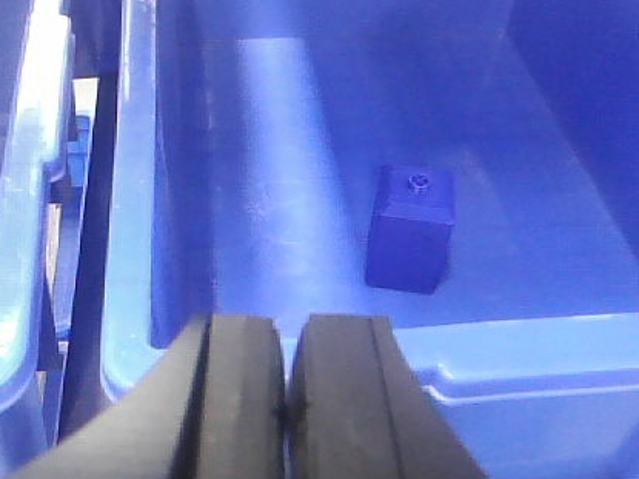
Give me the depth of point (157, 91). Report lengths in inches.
14.6
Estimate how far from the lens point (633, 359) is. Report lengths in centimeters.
27.8
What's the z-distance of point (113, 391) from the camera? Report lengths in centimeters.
25.3
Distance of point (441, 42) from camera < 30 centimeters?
no
